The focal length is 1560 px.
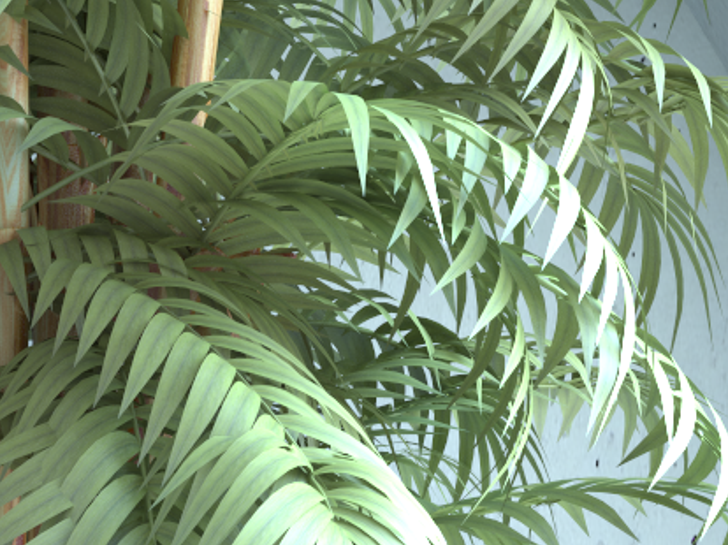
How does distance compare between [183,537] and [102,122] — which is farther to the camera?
[102,122]

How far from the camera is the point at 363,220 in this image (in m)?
0.77

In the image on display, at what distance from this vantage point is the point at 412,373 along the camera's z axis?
107cm

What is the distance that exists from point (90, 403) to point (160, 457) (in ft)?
0.16

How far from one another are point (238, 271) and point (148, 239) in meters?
0.05

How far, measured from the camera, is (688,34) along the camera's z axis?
2121mm

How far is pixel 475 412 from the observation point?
103cm

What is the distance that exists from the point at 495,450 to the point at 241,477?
483 mm

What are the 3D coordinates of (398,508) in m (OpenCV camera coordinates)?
(0.01, 0.09, 0.59)

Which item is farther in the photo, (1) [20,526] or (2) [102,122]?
(2) [102,122]

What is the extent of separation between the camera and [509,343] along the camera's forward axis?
3.22 ft

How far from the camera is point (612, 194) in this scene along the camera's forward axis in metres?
1.08

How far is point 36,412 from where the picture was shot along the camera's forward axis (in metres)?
0.68

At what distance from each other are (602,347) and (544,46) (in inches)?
8.4

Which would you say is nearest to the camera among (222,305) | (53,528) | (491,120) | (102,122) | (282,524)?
(282,524)

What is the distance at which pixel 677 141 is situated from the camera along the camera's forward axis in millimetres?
1011

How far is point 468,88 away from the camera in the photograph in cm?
92

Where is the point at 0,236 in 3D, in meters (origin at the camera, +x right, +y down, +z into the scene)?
(-0.19, -0.02, 0.82)

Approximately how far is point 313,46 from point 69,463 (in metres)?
0.51

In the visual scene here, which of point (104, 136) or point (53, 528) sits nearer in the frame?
point (53, 528)

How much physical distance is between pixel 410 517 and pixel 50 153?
0.35 metres

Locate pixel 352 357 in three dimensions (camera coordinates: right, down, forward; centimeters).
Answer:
(-1, 6, 108)

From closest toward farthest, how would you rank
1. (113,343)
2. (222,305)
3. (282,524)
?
(282,524), (113,343), (222,305)
